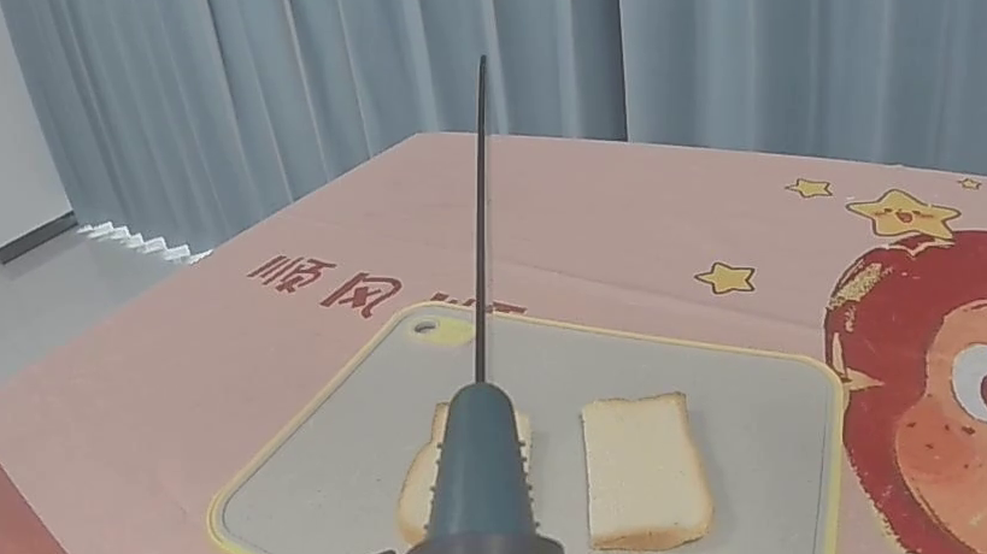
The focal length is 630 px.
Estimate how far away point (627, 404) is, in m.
0.279
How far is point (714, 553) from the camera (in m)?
0.214
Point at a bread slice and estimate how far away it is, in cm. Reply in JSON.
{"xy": [646, 477], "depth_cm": 23.9}
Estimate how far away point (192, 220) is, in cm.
226.6
